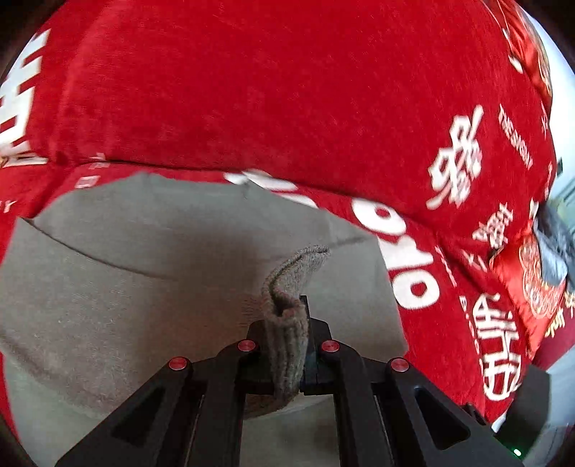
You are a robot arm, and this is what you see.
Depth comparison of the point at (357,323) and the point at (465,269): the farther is the point at (465,269).
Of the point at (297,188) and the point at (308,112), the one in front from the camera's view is the point at (308,112).
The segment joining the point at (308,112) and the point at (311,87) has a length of 1.2 in.
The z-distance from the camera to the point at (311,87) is 7.4 in.
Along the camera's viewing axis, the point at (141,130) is 7.6 in out.
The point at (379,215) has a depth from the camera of 12.9 in.
